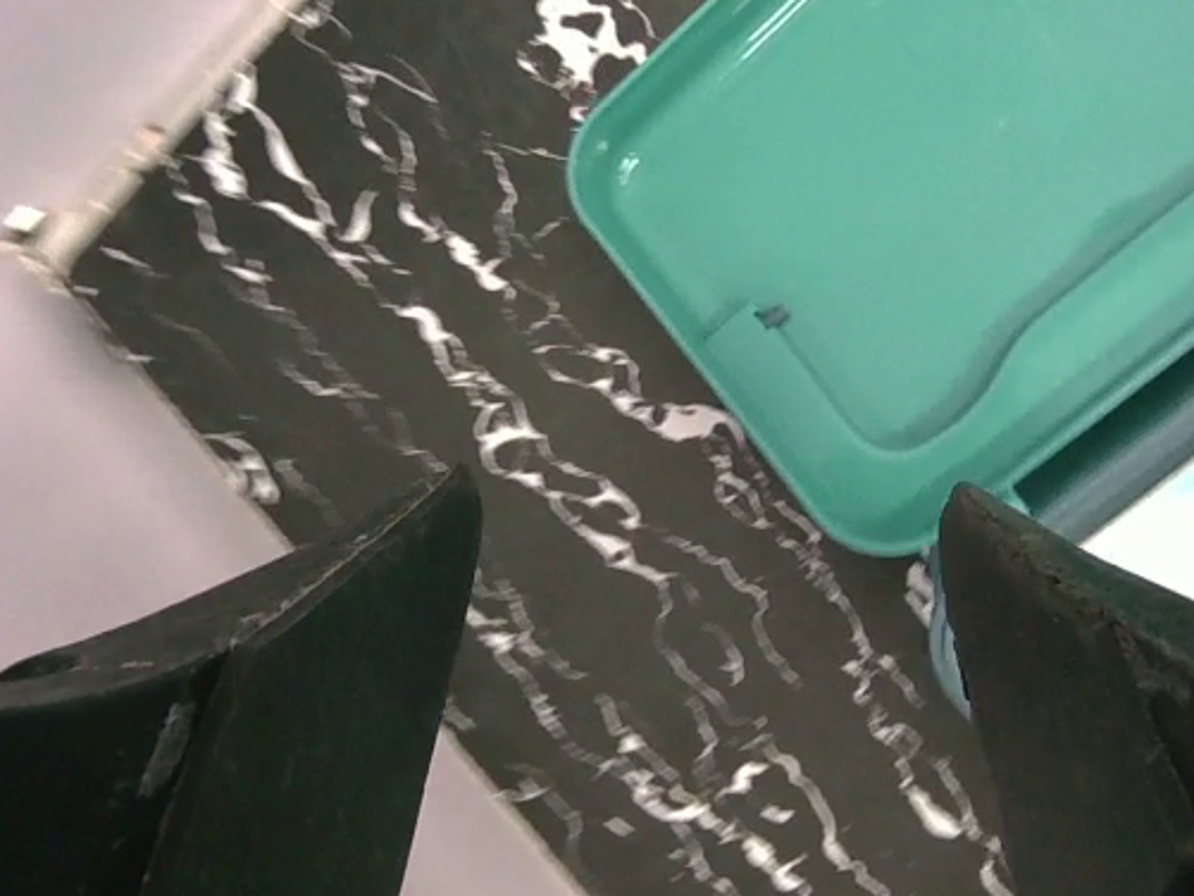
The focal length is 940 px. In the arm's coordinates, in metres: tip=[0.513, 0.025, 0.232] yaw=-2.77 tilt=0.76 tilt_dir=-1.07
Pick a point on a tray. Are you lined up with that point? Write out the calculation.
Tray: pixel (1056, 75)
Going straight down, the gripper lands at: (763, 399)
Offset right in the image ≈ 0.080 m
Offset up in the image ≈ 0.092 m
Image right, in the arm's axes = (cos(yaw), sin(yaw)) = (cos(-2.77), sin(-2.77)) = (-0.932, -0.363)
Image up, in the arm's axes = (-sin(yaw), cos(yaw)) = (0.363, -0.932)
Move = offset right × image right + offset up × image up = 0.080 × (-0.932, -0.363) + 0.092 × (0.363, -0.932) = (-0.041, -0.115) m
Target = tip + move = (0.513, 0.025) + (-0.041, -0.115) = (0.472, -0.090) m
Length of the move = √((-0.041)² + (-0.115)²) = 0.122 m
Lined up (within 0.02 m)? 0.122 ≥ 0.02, so no
